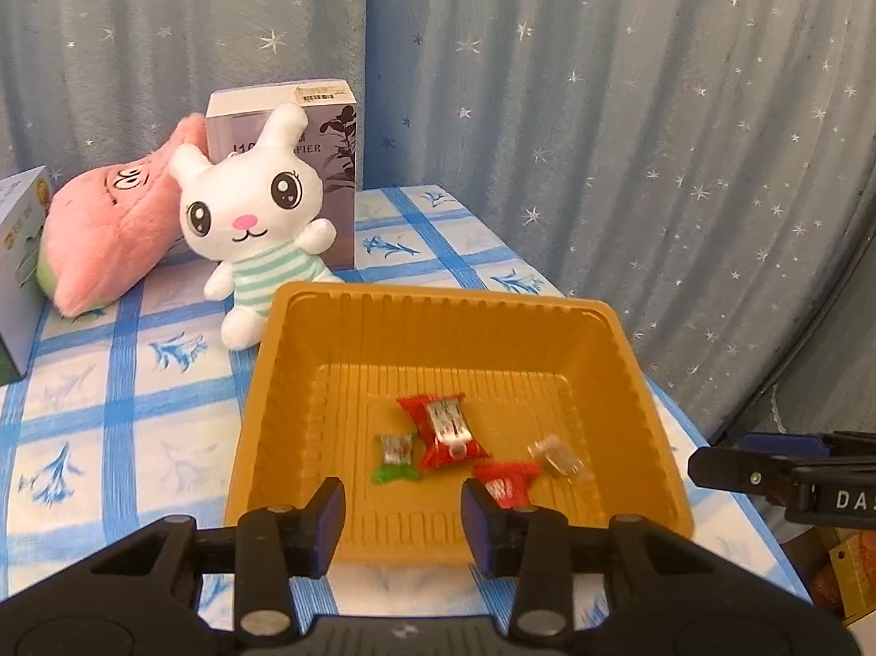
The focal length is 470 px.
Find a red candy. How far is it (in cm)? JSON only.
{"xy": [439, 420], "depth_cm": 31.9}
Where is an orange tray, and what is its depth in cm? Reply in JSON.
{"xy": [541, 365], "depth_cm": 39.2}
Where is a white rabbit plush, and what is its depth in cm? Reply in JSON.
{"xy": [249, 209], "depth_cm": 33.1}
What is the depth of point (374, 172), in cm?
65.2
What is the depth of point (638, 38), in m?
0.470
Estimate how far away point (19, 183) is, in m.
0.387
